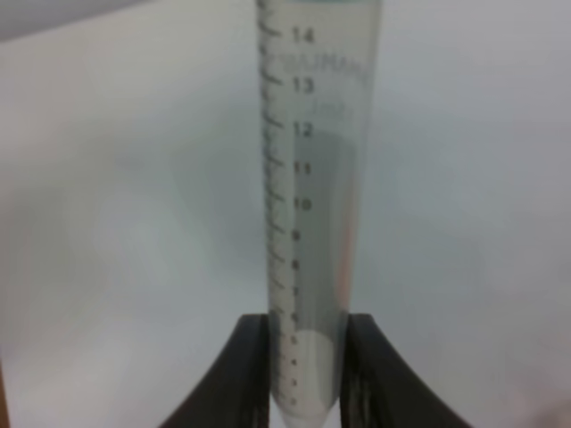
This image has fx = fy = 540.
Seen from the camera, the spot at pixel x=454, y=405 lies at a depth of 0.323 metres.
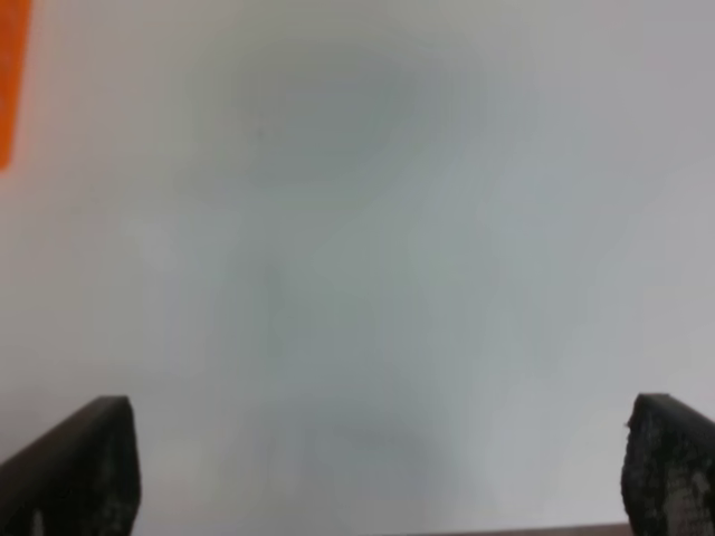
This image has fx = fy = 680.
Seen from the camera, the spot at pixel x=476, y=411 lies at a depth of 0.370 metres.
